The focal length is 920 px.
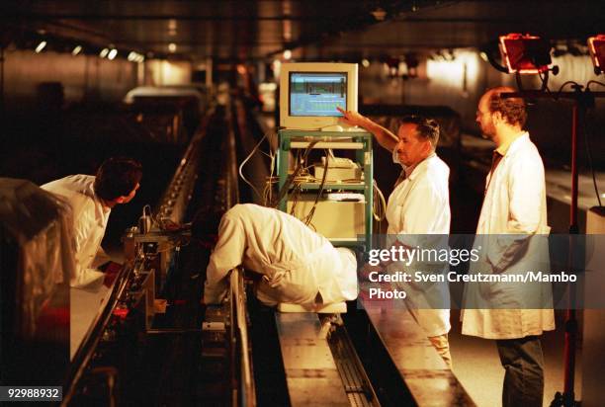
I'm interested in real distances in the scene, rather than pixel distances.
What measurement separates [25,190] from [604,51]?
3.37 m

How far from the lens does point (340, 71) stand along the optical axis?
6.34 metres

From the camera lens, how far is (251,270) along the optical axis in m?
5.54

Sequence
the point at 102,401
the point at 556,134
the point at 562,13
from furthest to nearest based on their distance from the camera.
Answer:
the point at 556,134, the point at 562,13, the point at 102,401

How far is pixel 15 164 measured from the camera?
1499 centimetres

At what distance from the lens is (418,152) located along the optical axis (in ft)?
18.9

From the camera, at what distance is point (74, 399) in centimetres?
432

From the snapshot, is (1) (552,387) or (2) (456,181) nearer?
(1) (552,387)

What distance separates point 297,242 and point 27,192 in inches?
76.6

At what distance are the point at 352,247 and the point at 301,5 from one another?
29.5ft

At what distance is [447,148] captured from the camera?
16484 mm

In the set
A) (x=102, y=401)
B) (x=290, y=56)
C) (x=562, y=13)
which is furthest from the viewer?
(x=290, y=56)

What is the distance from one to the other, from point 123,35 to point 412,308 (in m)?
20.0

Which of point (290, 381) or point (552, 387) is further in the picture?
point (552, 387)

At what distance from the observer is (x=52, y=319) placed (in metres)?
3.88

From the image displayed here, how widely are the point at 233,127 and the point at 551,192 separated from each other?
70.8 feet

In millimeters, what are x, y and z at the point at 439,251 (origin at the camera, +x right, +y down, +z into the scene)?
(845, 296, 5668)

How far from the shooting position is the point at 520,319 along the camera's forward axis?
5035 millimetres

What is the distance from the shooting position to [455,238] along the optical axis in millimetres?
11914

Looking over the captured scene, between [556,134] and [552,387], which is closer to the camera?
[552,387]

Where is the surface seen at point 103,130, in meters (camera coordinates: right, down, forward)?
(-4.21, -1.54, 19.41)

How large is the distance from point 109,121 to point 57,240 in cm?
1613

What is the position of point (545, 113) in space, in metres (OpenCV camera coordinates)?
(5.12, -1.91, 19.38)
